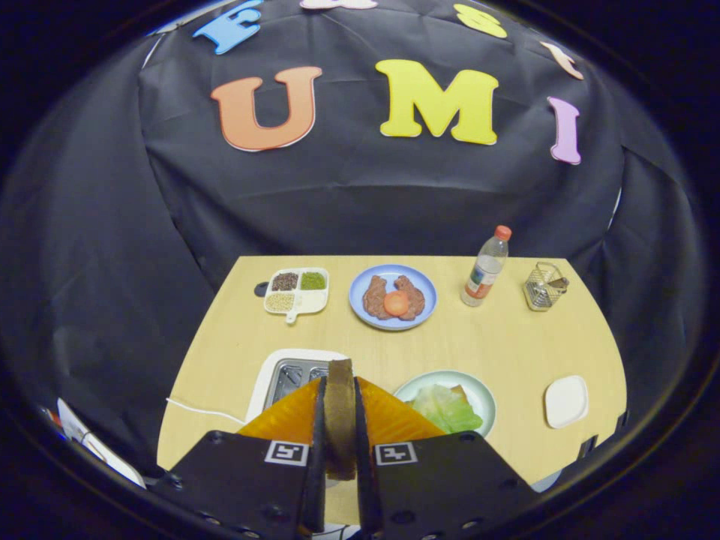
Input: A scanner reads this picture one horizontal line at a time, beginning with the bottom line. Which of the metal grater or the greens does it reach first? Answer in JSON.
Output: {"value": "the greens"}
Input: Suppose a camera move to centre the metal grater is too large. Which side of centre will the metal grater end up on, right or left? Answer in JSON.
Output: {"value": "left"}
